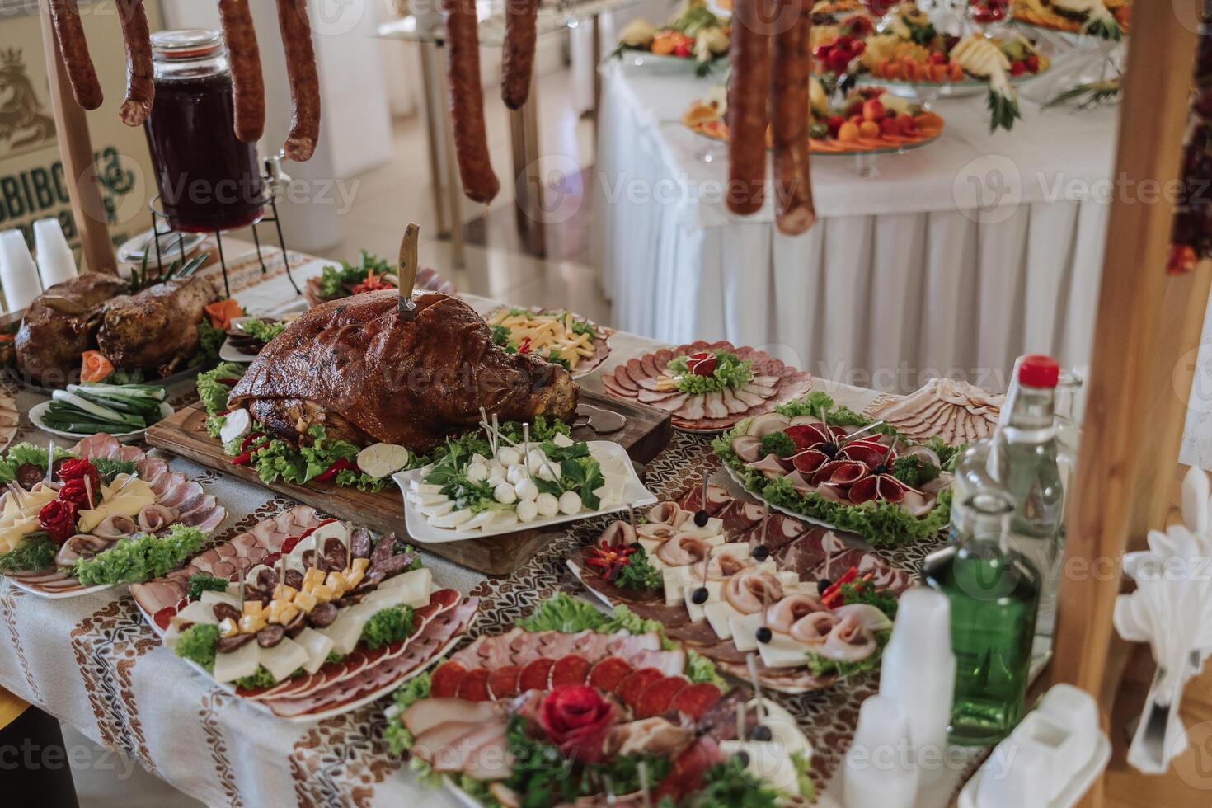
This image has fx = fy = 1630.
lens-to-red drink in dispenser distance:
227 cm
the white cheese plate near (445, 536) rearward offset from the clear glass bottle near (988, 619):
26 cm
the spot at pixel (74, 344) observed depth:
221 cm
far object the spot at pixel (265, 468) vs the spot at pixel (983, 176):
The spot at pixel (983, 176)
estimated depth of the spot at pixel (764, 156):
132 cm
